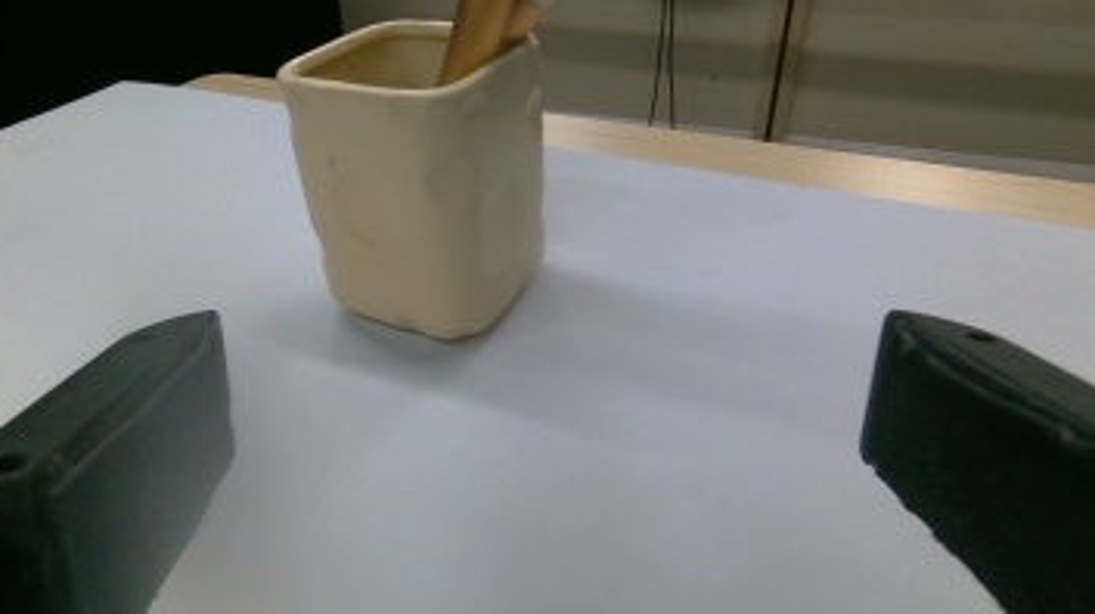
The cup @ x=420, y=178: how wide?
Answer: Probably around 9.5cm.
